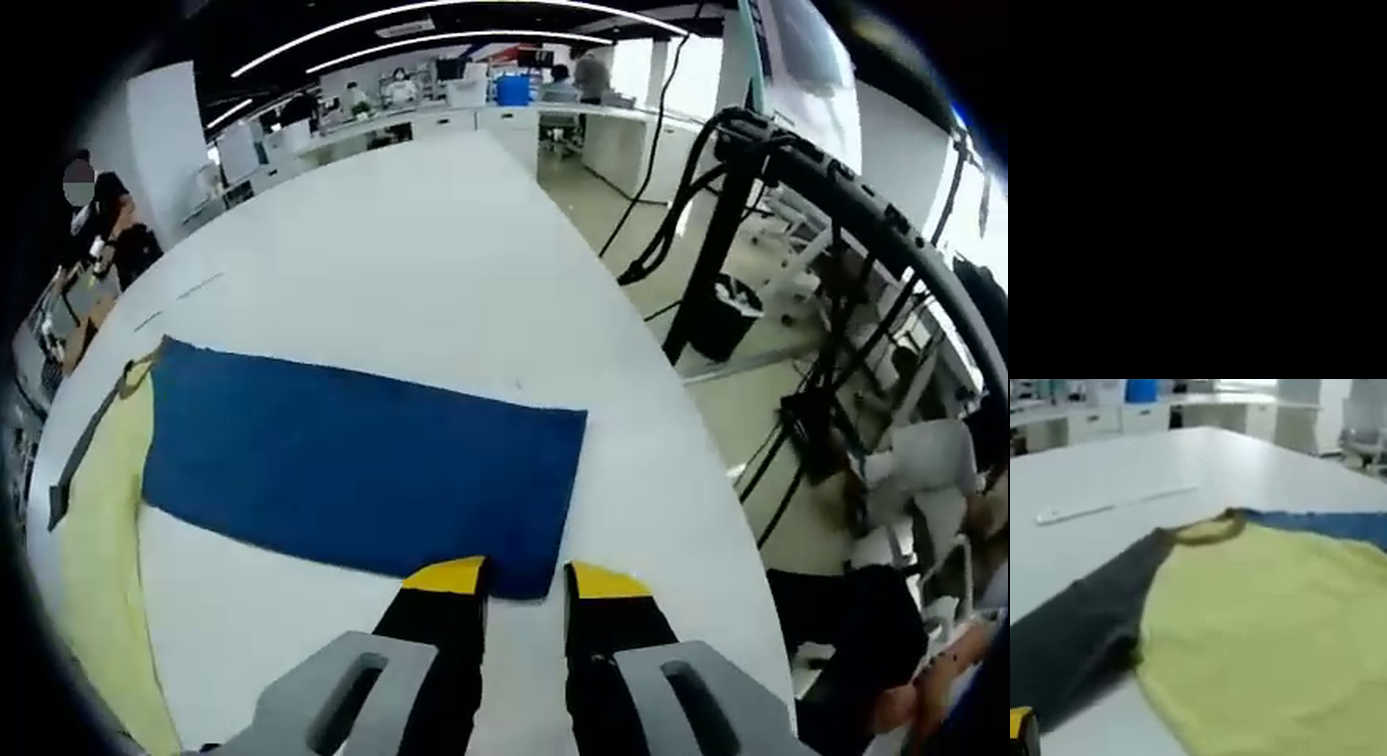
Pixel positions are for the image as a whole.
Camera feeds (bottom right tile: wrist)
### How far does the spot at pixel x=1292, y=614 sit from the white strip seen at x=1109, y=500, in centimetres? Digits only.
39.6

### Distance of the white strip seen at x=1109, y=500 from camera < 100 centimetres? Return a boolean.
true

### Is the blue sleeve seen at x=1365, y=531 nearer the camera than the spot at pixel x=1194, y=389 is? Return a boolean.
true

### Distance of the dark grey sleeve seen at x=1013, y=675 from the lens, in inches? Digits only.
9.7

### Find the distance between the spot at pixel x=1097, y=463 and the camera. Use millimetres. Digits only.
819

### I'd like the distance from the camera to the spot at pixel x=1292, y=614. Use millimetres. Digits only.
313

